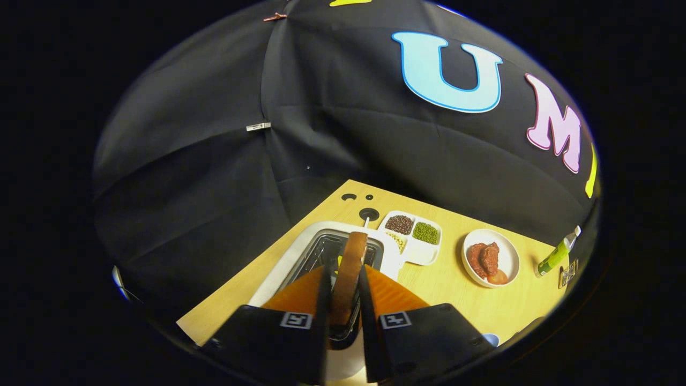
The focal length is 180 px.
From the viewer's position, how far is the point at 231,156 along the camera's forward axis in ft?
1.672

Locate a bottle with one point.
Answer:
(557, 252)

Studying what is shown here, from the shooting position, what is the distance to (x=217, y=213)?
1.695ft

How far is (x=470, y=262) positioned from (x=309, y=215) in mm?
433

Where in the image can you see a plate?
[508, 249]

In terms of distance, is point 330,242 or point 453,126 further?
point 453,126

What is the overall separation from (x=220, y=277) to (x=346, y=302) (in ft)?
2.361

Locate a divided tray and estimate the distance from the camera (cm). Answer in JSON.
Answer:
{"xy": [423, 252], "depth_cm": 34.4}

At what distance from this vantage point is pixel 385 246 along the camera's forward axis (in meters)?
0.184

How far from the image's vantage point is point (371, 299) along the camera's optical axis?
8.8 cm

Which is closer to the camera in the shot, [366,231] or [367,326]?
[367,326]

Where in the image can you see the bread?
(351, 268)

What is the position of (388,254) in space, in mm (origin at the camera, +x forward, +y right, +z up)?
(174, 43, -66)

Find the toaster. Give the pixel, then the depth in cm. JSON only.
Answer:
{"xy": [300, 249], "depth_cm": 18.0}

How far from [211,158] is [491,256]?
870mm

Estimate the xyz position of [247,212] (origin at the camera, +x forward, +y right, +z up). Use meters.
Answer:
(0.639, -0.414, -0.059)

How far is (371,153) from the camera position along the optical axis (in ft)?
1.839

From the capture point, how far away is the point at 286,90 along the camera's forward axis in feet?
1.643

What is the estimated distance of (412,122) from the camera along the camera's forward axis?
0.435 meters

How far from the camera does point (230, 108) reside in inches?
16.40

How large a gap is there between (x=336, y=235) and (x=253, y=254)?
2.120 feet

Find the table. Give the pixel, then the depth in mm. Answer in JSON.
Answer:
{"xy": [466, 305], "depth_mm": 227}
